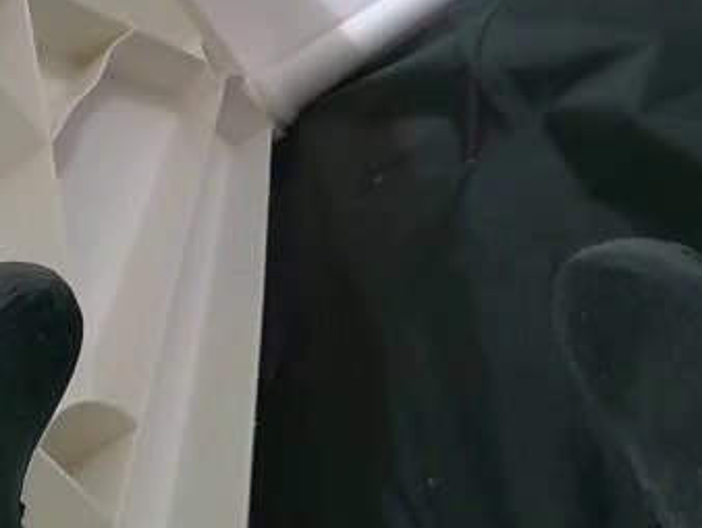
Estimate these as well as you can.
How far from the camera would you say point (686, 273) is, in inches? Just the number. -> 3.4
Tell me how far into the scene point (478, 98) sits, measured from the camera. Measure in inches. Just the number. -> 18.8
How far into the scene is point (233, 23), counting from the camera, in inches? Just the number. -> 24.4
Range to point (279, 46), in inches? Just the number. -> 25.0
